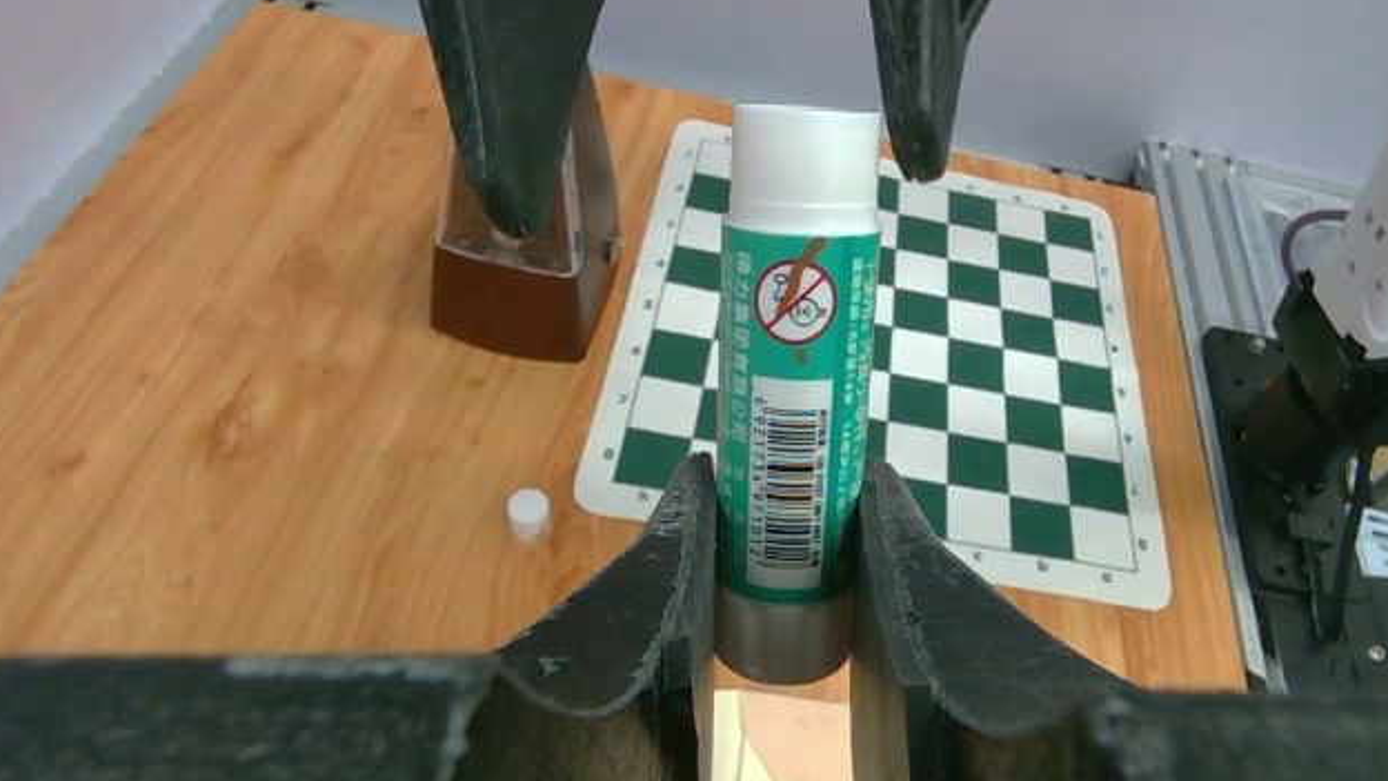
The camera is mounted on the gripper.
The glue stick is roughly 2cm across.
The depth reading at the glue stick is 11cm.
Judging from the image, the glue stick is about 7cm long.
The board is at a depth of 62cm.
